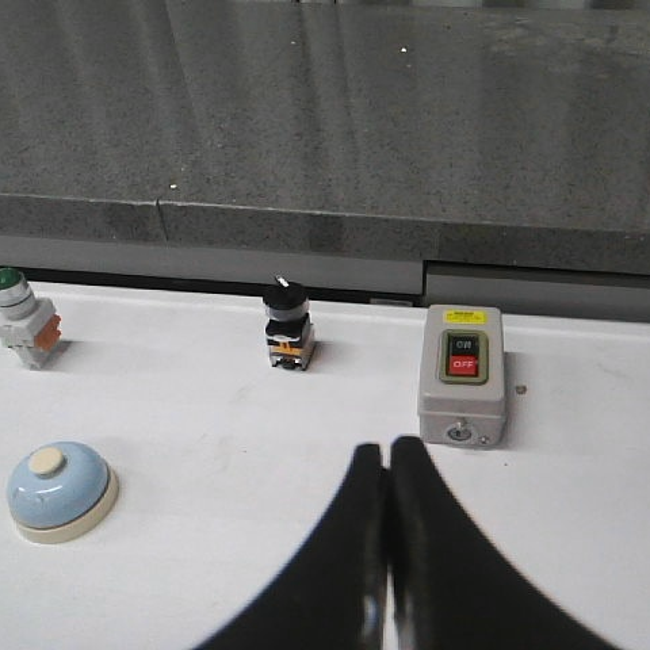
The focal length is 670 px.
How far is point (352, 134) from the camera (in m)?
0.657
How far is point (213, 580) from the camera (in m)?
0.395
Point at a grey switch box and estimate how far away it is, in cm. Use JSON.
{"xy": [461, 392], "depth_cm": 44.3}
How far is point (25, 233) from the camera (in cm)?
59.3
